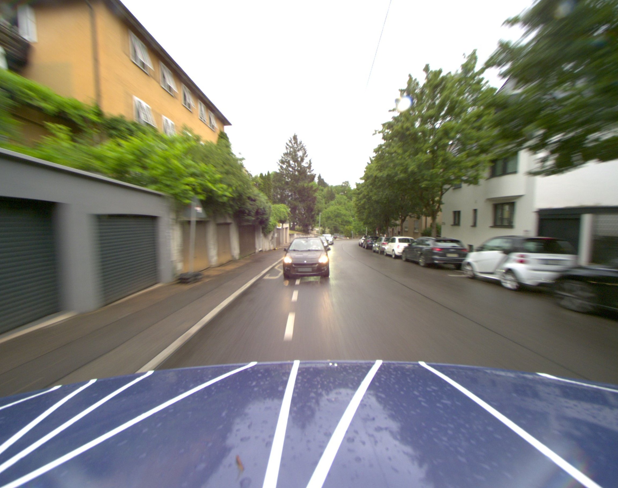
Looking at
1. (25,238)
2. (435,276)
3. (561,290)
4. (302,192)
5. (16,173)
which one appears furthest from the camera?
(302,192)

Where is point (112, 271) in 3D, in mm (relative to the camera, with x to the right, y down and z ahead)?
(-4464, 626, 5297)

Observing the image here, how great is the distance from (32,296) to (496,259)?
10920 millimetres

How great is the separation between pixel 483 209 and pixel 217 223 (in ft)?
56.3

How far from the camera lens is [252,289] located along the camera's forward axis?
24.7 feet

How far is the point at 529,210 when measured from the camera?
13373 mm

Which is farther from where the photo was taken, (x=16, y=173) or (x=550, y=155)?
(x=550, y=155)

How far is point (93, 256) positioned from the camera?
480 cm

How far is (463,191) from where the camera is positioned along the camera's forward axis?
19374mm

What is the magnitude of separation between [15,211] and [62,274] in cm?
120

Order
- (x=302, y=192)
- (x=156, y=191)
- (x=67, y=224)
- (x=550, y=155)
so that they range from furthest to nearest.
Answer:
(x=302, y=192) > (x=550, y=155) > (x=156, y=191) > (x=67, y=224)

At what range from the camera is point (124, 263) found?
223 inches

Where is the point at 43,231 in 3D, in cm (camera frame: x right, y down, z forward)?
(-459, -22, 395)

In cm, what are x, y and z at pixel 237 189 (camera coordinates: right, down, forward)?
(-317, -237, 1043)

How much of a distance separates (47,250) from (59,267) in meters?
0.35

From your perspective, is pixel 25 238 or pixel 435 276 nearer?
pixel 25 238

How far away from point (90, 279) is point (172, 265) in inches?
116

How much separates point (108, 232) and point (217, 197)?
13.6 feet

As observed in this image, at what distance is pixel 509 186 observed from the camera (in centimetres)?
1414

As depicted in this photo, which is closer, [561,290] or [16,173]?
[16,173]

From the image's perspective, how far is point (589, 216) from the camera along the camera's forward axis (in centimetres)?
1073

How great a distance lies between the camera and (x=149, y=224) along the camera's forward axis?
6626 millimetres

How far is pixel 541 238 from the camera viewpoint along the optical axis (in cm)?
1304
